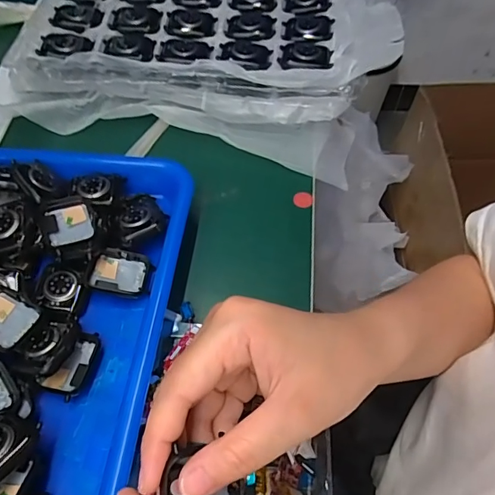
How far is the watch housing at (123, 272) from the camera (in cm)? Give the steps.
Opposite edges: (93, 267), (148, 280)
Real size: about 4.0 cm
Apparent size = sqrt((148 - 93)^2 + (280 - 267)^2) = 57 px
Focal length: about 450 px
Depth = focal length * real size / apparent size = 450 * 4.0 / 57 = 31.6 cm
